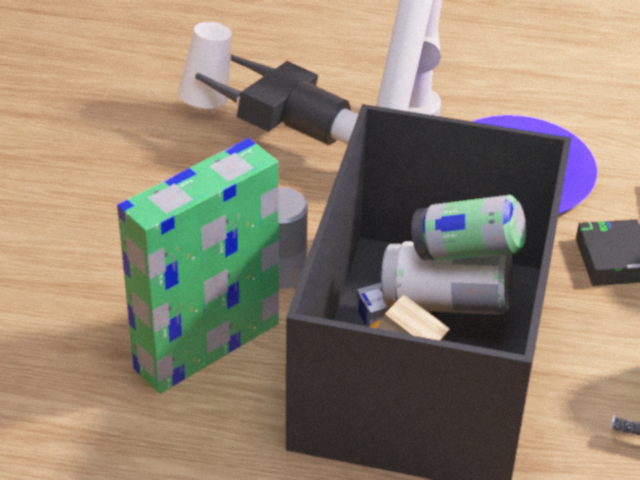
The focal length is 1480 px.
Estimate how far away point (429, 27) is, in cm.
203.7
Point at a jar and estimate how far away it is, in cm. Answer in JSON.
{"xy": [447, 281], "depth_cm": 175.3}
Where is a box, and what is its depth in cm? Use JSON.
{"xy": [201, 263], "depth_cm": 168.4}
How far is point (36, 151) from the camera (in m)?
2.10
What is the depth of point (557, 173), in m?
1.82
